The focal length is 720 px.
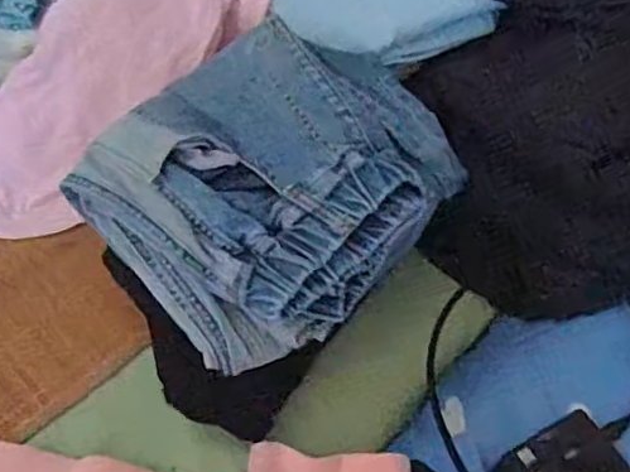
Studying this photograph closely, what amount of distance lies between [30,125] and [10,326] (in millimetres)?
194

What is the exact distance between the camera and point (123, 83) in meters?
0.672

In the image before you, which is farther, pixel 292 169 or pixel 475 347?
pixel 475 347

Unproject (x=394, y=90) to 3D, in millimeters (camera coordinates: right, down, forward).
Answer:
(64, -118, 582)

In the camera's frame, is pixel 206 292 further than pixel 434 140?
No

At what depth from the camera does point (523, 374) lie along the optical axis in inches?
22.99

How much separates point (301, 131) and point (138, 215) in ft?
0.437

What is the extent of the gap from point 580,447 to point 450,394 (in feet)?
0.338

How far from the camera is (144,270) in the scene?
52.0 centimetres

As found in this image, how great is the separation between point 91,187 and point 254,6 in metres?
0.260

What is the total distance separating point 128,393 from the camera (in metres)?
0.569

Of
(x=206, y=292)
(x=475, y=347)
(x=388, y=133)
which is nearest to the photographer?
(x=206, y=292)

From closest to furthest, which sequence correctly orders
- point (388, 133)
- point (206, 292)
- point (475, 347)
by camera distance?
point (206, 292) < point (388, 133) < point (475, 347)

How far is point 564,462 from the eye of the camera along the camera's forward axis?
51.9cm

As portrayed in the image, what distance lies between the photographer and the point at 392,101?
1.878 ft

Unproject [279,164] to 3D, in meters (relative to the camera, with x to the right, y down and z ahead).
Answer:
(-0.026, -0.051, 0.511)

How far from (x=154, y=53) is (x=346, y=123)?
0.233m

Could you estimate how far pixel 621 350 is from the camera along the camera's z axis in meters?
0.583

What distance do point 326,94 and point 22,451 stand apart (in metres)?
0.355

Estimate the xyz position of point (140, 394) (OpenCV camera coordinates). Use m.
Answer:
(-0.140, 0.127, 0.569)

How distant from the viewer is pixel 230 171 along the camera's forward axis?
0.509 m

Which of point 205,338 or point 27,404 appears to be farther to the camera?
point 27,404

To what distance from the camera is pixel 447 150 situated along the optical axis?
1.822 feet
